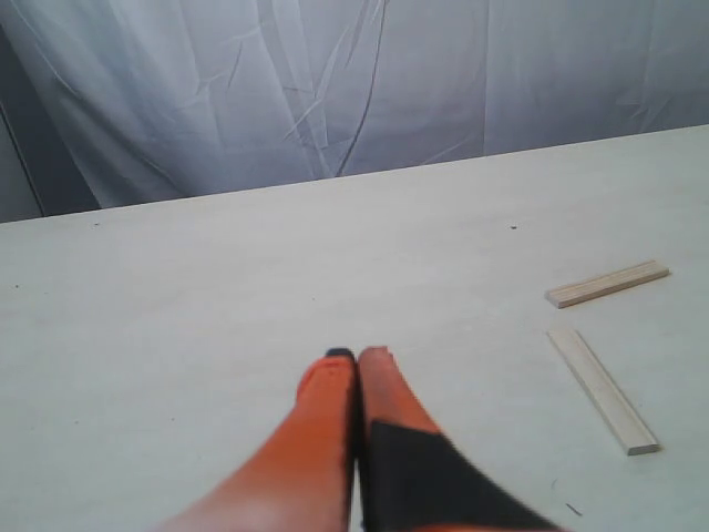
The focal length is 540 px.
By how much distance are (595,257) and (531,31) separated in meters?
0.424

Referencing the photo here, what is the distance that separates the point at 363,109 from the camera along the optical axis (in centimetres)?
80.3

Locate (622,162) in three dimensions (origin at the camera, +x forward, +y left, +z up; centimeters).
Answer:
(67.9, -33.2, 9.7)

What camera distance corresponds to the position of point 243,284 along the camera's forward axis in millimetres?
498

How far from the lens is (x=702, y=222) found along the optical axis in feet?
1.763

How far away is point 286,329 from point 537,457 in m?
0.206

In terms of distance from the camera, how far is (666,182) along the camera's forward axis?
2.035 feet

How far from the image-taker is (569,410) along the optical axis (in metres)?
0.344

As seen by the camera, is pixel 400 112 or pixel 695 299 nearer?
pixel 695 299

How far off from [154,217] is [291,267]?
0.707ft

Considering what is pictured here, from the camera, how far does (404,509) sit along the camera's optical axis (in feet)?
0.205

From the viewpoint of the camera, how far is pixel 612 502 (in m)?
0.289

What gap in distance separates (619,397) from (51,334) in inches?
17.07

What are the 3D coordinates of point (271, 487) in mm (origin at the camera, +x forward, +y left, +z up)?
(68, 10, -30)

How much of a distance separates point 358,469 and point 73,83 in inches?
32.60

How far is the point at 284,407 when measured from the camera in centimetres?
36.4

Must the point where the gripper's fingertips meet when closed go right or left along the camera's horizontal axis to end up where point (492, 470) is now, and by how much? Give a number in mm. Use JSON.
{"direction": "right", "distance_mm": 77}

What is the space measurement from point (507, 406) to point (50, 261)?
0.470m

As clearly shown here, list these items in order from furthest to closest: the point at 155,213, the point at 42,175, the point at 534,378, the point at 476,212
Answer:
the point at 42,175 > the point at 155,213 > the point at 476,212 > the point at 534,378

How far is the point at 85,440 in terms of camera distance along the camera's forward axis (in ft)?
1.163

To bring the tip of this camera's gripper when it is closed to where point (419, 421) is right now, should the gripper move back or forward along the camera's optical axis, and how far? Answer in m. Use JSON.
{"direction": "back", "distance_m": 0.034}

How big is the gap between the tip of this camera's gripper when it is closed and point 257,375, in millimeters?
289

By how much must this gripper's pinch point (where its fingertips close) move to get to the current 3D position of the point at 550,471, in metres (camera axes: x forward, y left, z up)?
(0.188, -0.109, -0.097)

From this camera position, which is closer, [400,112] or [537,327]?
[537,327]

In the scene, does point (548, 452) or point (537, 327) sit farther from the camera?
point (537, 327)

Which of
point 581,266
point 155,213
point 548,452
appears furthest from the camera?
point 155,213

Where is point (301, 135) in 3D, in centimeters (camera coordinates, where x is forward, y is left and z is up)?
(81.1, 7.6, 15.7)
